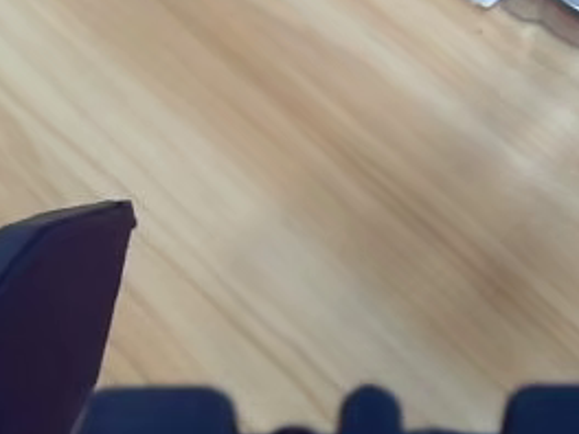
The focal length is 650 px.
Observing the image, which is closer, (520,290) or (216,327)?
(520,290)

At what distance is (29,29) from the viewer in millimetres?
343

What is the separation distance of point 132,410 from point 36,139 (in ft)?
0.95

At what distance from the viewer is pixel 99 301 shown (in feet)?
0.37

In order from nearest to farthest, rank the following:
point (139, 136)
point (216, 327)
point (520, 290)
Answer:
point (520, 290)
point (216, 327)
point (139, 136)

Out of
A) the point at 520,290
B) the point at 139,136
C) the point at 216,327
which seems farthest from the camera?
the point at 139,136

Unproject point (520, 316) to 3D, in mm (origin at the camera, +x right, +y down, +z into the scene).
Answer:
(93, 40, 253)

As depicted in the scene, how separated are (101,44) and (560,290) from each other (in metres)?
0.24

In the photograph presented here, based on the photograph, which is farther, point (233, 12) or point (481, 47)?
point (233, 12)

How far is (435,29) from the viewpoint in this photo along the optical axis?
296mm

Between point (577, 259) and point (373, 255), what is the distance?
0.08m

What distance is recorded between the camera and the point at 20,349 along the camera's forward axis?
9.0 centimetres

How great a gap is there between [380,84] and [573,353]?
0.471 feet

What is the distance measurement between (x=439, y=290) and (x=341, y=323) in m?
0.04

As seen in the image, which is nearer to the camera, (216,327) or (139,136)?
(216,327)

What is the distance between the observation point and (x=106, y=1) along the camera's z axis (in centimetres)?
33.8

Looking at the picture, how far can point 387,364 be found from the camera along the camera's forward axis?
26.0cm

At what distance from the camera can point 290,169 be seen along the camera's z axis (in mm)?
292

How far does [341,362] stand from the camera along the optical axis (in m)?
0.26

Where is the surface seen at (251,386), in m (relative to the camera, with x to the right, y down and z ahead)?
(-0.015, 0.070, 0.270)

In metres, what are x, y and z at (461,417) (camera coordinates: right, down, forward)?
(0.067, 0.079, 0.248)

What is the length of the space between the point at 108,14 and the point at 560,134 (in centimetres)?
22.3

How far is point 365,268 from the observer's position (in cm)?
27.3
